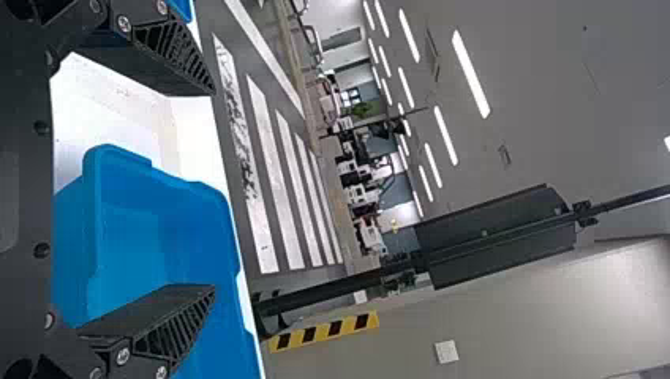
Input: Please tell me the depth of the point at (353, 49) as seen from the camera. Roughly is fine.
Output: About 7.72 m
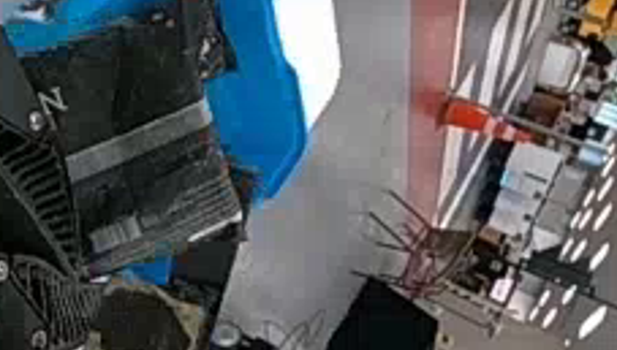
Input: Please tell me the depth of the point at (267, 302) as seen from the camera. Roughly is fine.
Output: About 3.25 m
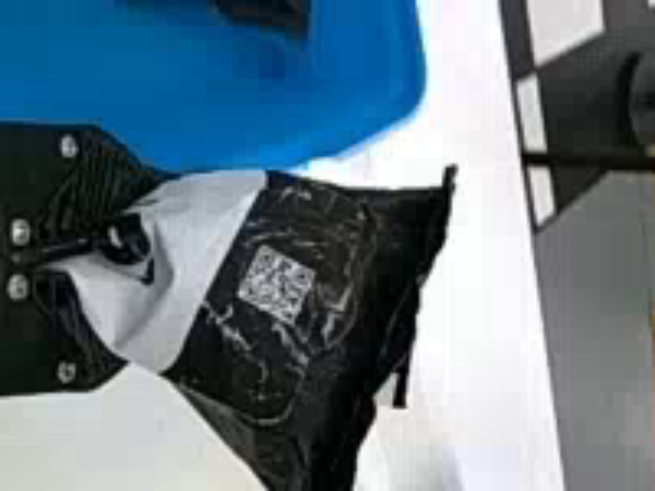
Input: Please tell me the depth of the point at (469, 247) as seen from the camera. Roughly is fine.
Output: About 0.52 m
